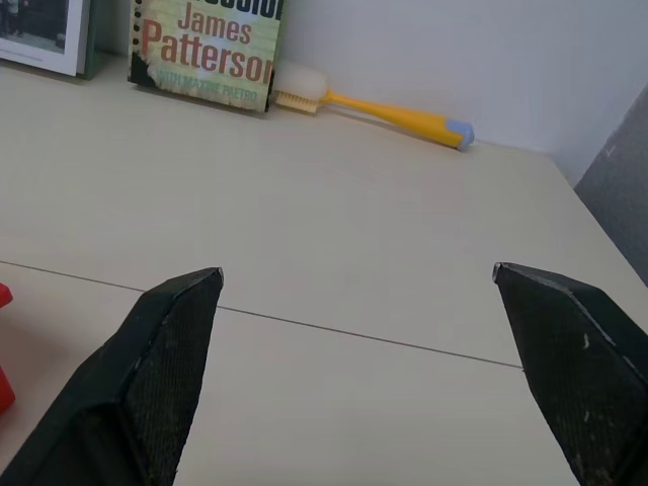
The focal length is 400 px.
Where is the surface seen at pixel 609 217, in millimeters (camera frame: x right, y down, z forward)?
(427, -38, 582)

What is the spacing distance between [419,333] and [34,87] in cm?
47.9

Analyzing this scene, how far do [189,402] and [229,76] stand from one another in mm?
459

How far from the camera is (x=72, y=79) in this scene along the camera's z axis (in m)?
0.47

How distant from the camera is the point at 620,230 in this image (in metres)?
0.56

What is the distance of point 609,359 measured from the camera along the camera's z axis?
2.48 inches

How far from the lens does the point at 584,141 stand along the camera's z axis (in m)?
0.60

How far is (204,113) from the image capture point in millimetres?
470

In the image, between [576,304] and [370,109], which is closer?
[576,304]

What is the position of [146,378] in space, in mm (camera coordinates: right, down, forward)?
(-27, 21, 62)

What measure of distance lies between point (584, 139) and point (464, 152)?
0.688 ft

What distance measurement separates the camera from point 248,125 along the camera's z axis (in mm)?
474

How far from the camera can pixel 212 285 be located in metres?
0.10

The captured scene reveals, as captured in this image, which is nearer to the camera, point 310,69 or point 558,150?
point 310,69

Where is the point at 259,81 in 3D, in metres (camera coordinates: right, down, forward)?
(-0.070, -0.191, 0.471)

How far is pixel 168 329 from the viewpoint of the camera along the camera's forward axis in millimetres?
70

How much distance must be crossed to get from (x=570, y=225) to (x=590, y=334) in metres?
0.47

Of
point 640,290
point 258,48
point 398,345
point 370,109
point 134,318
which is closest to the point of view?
point 134,318

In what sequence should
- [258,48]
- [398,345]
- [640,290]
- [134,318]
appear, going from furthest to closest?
[258,48]
[640,290]
[398,345]
[134,318]

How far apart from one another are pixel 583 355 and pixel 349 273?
240mm

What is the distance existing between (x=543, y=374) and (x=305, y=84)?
1.607 ft

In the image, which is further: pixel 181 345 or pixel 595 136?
pixel 595 136

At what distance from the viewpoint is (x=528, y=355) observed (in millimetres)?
87
